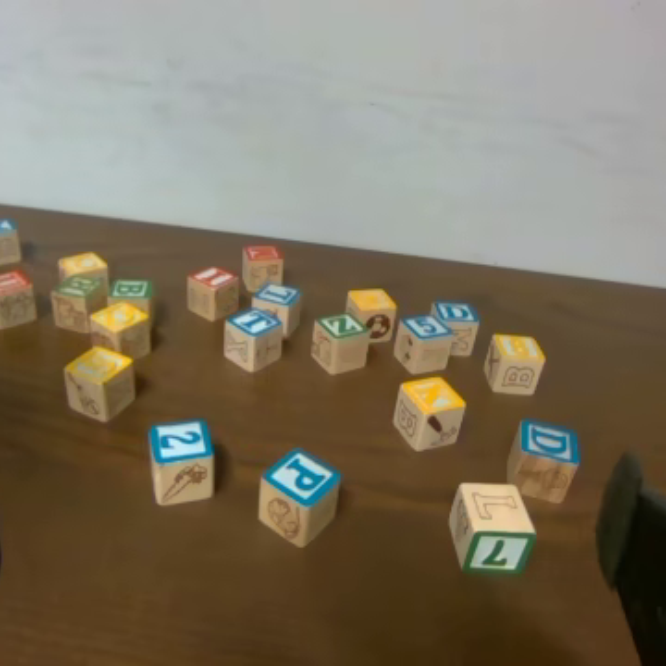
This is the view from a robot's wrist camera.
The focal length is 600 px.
estimated depth of the blue-faced cube located at (544, 454) (inches): 12.8
sensor-to-block located at (302, 481) distance (inches): 11.5
the block located at (302, 481) width across (inches): 1.6
